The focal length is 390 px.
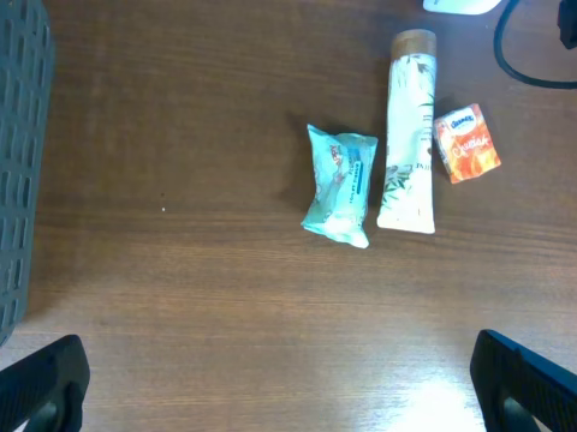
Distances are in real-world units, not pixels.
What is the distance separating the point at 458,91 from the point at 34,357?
1.643ft

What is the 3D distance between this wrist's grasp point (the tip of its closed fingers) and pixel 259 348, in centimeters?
34.5

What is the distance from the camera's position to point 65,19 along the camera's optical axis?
407 mm

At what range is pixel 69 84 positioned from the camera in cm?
40.4

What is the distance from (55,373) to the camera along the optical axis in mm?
81

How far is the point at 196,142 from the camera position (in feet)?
1.382

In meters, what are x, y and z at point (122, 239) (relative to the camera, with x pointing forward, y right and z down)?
(0.405, -0.174, 0.024)

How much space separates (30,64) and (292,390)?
0.408 metres

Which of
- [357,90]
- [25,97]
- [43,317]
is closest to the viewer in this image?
[25,97]

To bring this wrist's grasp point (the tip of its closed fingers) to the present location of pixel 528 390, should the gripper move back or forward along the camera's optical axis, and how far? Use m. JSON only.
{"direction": "back", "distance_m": 0.020}

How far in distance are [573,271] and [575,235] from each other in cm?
4.5

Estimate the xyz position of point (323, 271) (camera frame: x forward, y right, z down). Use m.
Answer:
(0.435, 0.039, 0.062)

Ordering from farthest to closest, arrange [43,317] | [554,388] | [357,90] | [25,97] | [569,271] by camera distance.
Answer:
[569,271] → [357,90] → [43,317] → [25,97] → [554,388]

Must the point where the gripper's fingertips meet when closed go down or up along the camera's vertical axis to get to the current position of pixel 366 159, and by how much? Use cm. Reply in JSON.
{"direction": "up", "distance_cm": 9.4}

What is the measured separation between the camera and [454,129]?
43.4cm

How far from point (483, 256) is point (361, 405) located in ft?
0.737

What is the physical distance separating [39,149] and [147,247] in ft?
0.474

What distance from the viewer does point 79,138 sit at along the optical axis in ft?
1.324

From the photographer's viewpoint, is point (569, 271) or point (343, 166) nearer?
point (343, 166)

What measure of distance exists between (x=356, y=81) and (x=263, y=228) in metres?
0.201

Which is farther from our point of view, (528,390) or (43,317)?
(43,317)

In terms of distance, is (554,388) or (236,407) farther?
(236,407)

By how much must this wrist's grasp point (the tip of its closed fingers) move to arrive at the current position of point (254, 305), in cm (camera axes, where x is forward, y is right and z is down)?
(32.7, -3.5, 6.3)

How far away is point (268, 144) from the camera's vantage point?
0.433 metres

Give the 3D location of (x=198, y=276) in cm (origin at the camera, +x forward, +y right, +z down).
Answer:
(41.5, -9.6, 6.5)

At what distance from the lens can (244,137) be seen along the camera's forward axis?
42.9 cm

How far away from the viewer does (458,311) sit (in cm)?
45.7
